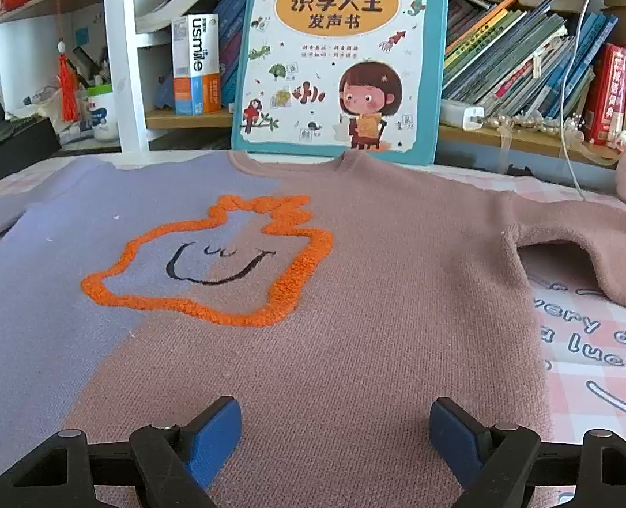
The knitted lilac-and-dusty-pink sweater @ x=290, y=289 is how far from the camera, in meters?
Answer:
0.236m.
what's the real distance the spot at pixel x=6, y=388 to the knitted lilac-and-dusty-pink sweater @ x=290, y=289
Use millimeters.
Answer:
160mm.
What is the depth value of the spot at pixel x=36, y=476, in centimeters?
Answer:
6.4cm.
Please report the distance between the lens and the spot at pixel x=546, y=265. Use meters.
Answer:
0.268m.
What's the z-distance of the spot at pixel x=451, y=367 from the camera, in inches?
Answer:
6.8in.
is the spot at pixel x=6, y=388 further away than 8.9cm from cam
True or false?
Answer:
True.
